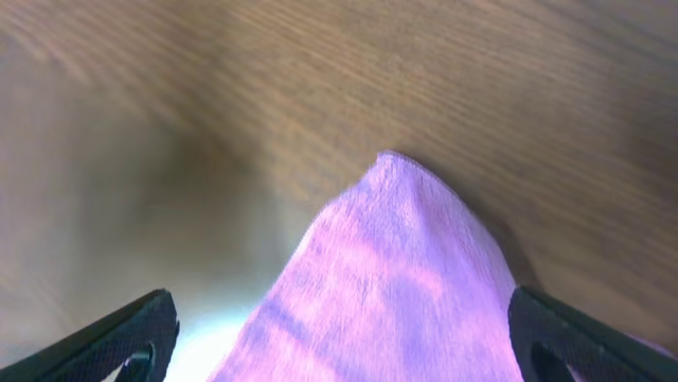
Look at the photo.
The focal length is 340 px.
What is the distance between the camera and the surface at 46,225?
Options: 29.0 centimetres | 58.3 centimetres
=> 29.0 centimetres
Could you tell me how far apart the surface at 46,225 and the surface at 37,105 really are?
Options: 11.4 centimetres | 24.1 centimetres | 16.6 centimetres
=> 11.4 centimetres
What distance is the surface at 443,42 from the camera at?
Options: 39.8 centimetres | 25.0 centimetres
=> 25.0 centimetres
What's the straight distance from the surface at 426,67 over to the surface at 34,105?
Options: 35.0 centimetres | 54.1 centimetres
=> 35.0 centimetres
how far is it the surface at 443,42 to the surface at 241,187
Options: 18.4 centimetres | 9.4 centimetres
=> 18.4 centimetres
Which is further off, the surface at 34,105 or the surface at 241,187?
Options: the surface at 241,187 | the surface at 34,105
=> the surface at 34,105
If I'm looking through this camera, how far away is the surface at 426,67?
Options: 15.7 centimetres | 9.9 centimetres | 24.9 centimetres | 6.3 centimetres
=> 24.9 centimetres
